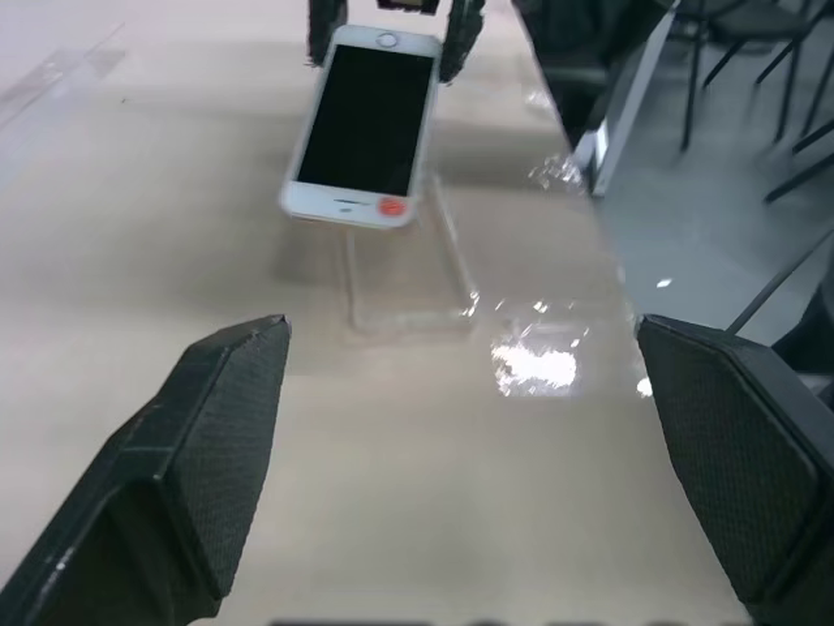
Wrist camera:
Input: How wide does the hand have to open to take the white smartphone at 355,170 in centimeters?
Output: Somewhere near 5.2 centimetres.
